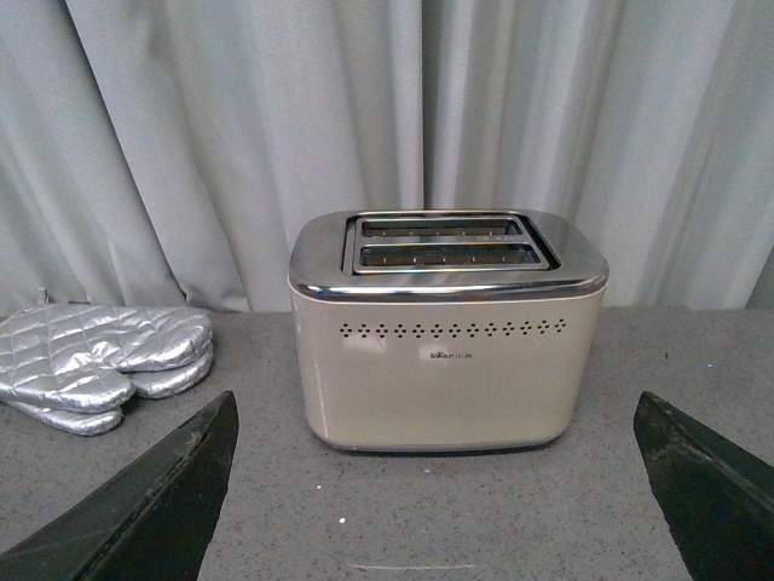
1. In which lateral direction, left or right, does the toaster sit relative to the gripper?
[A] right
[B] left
A
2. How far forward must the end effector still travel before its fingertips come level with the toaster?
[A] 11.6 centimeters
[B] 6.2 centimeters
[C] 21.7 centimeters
C
